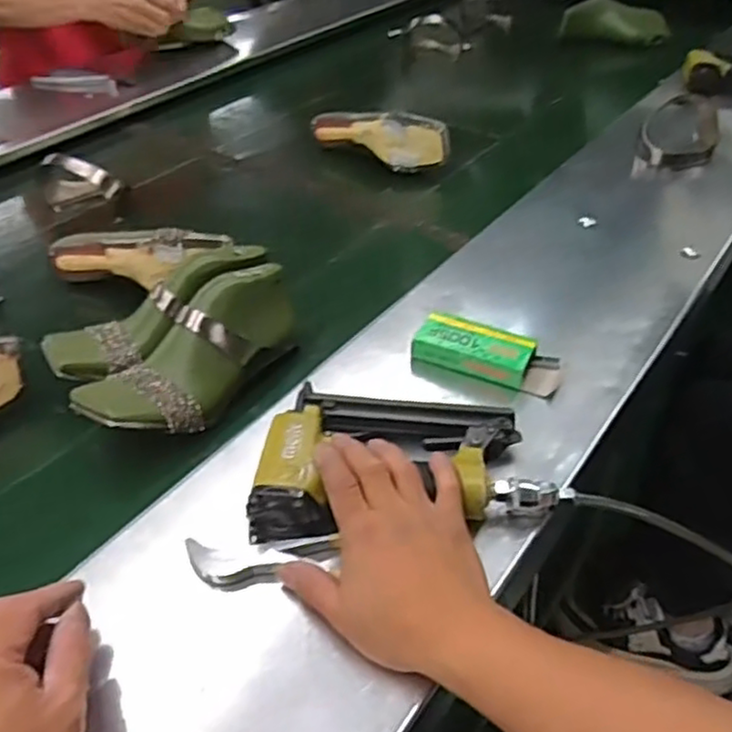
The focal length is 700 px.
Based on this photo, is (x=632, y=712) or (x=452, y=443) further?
(x=452, y=443)

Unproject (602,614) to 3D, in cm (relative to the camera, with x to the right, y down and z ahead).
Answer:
(38.9, 40.9, 114.6)

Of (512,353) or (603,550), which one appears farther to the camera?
(603,550)

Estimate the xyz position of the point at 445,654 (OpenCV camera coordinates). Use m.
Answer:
(0.045, 0.163, 0.394)

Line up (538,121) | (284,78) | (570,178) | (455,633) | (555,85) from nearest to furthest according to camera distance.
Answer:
(455,633) → (570,178) → (284,78) → (555,85) → (538,121)

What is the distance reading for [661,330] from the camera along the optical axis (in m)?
0.692

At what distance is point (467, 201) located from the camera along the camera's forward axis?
2.110 meters

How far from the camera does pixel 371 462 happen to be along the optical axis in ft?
1.625

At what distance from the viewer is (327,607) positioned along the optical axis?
1.462ft

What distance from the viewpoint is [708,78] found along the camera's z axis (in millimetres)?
1202

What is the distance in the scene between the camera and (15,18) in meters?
1.236

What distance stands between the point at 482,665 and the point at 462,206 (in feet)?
6.126

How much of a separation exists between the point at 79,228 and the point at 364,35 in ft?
2.670

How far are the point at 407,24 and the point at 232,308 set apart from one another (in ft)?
3.495

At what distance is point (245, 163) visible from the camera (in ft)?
3.640

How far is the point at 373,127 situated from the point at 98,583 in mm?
773

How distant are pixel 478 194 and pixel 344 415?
1.670 m

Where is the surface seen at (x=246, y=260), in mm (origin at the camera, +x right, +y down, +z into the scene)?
(-123, -108, 712)

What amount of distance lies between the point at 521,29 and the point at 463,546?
5.757 feet

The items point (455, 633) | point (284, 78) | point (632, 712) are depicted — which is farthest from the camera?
point (284, 78)

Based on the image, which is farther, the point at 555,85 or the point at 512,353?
the point at 555,85

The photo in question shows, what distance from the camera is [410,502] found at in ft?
1.562

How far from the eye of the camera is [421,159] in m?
1.013
